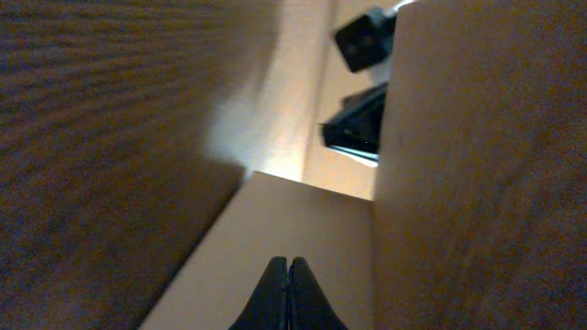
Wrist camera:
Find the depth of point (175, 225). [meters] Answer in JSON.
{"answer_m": 0.138}
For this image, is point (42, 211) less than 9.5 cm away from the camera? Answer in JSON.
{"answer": true}
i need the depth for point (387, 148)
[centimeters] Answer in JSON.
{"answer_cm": 18.7}
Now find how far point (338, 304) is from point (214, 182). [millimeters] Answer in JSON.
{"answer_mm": 96}
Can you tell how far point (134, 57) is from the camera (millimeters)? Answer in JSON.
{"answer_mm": 88}
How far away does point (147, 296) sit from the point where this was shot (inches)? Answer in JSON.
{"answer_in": 5.0}
